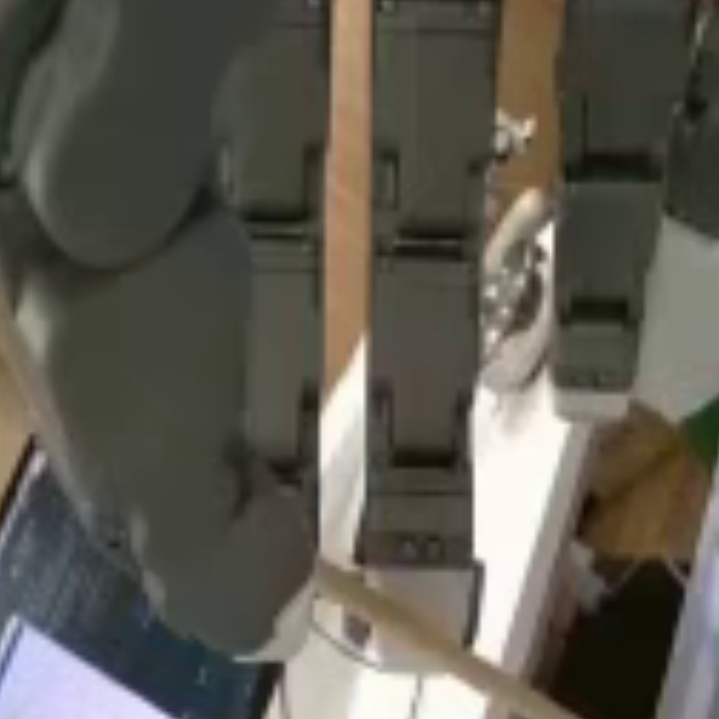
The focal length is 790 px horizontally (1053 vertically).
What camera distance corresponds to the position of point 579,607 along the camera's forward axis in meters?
0.98

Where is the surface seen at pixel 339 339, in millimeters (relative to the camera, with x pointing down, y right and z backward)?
(-44, -61, -2525)

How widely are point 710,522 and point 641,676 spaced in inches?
24.88

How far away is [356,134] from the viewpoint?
9.857 feet

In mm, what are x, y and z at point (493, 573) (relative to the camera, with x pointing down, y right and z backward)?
(127, 106, -604)

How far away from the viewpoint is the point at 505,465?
0.68 m

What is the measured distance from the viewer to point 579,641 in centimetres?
94.7

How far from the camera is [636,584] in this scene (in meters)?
0.90

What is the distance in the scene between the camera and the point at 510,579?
56.9cm

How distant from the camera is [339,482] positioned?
38.06 inches

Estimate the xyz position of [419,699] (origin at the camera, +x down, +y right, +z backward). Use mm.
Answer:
(215, 50, -641)

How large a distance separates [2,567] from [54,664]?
9.5 centimetres

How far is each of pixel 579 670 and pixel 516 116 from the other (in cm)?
248.9

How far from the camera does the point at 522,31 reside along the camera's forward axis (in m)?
3.26

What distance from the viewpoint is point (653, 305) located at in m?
0.66
